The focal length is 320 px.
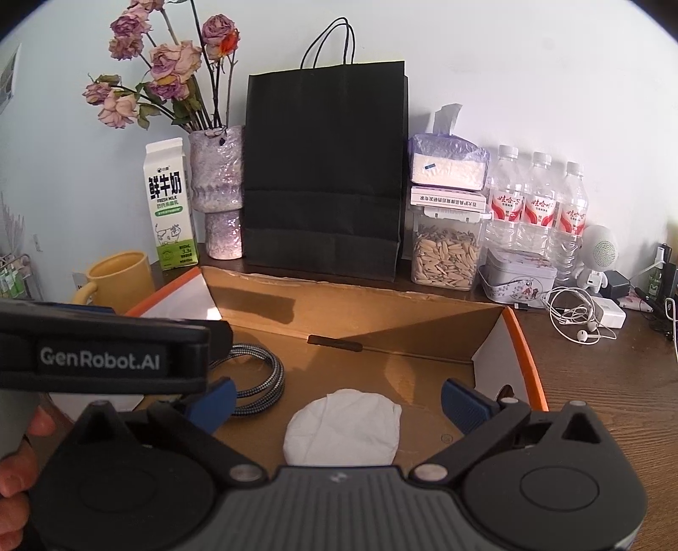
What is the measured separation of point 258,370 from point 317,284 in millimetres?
100

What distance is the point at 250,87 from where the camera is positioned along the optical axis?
39.6 cm

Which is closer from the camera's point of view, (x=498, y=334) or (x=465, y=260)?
(x=498, y=334)

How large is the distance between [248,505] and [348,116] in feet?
1.49

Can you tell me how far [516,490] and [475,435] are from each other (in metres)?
0.02

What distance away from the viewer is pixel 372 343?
318 millimetres

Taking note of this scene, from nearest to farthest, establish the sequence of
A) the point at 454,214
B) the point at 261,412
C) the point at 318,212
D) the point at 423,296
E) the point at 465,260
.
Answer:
the point at 261,412 → the point at 423,296 → the point at 454,214 → the point at 465,260 → the point at 318,212

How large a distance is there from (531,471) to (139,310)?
0.30 m

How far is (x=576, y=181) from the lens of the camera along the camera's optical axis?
1.259 ft

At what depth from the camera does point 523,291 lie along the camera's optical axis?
0.40 m

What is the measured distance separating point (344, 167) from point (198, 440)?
1.389ft

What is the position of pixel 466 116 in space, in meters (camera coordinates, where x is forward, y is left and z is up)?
(0.420, -0.209, 0.312)

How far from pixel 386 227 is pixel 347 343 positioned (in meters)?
0.20

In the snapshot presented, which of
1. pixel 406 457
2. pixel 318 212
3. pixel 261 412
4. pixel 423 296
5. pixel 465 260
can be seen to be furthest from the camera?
pixel 318 212

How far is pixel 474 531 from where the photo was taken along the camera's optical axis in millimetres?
38

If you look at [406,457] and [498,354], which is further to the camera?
[498,354]

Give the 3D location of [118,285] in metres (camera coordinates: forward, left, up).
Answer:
(0.320, 0.274, 0.025)

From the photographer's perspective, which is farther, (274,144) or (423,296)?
(274,144)

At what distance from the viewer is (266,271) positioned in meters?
0.51

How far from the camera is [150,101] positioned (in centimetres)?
41.6

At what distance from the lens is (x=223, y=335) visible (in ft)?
0.46

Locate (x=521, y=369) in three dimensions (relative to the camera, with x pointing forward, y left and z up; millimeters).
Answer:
(192, -128, -45)

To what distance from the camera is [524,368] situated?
189 millimetres
